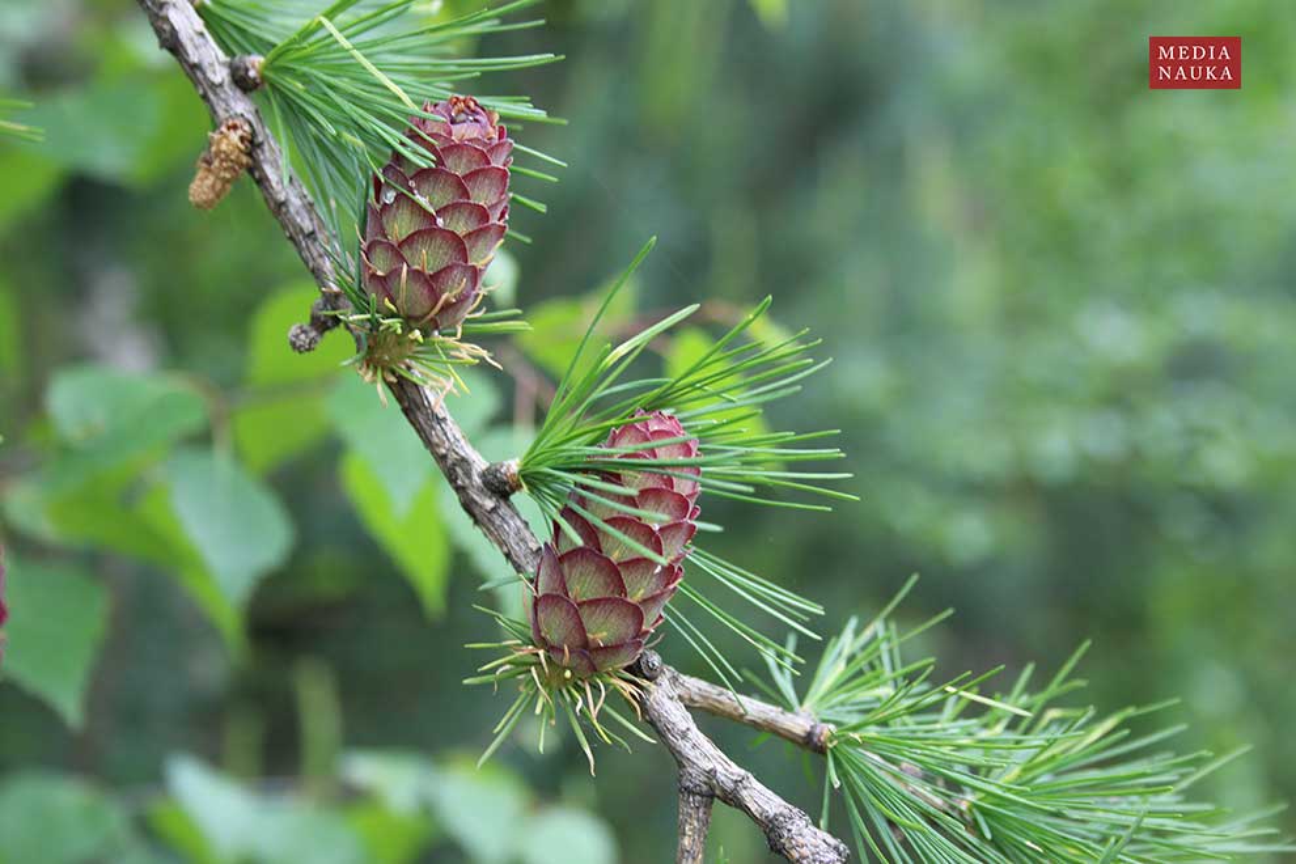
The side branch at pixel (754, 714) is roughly 0.3 cm across.
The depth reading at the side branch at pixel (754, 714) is 19.6 cm.
